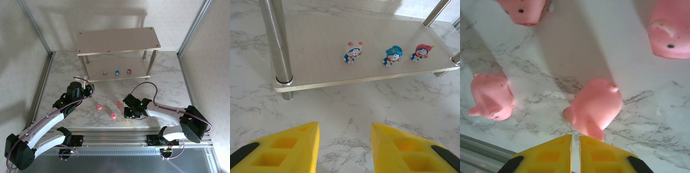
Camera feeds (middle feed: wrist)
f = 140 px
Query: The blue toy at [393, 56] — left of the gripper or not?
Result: no
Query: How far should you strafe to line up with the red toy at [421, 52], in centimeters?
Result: right: 17.8 centimeters
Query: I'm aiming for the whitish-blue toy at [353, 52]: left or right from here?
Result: right
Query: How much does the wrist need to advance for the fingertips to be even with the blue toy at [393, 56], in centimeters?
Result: 22.0 centimeters
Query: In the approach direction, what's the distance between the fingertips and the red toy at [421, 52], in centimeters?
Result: 26.3 centimeters
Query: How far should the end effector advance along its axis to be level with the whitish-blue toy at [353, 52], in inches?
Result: 7.8 inches
